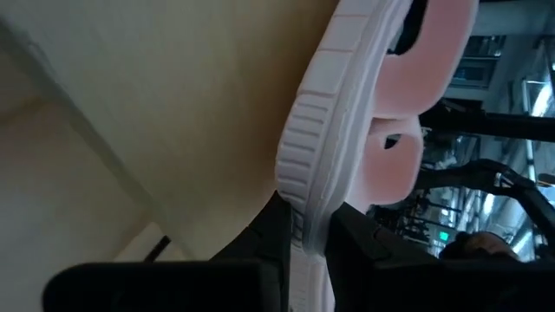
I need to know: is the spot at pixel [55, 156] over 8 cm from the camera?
yes

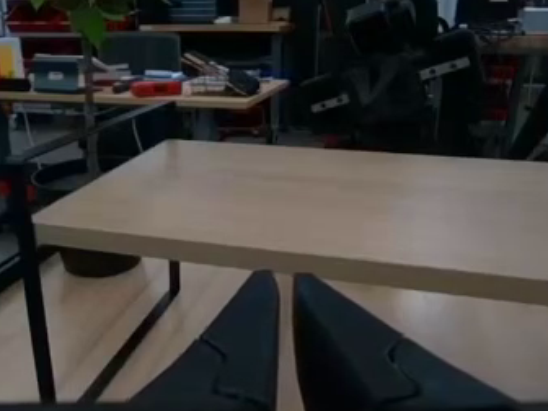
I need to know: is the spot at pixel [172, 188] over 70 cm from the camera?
no

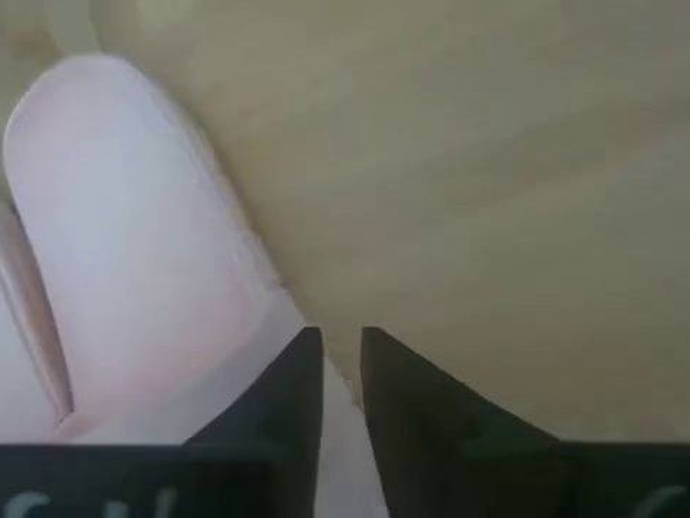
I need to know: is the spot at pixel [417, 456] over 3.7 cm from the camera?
yes

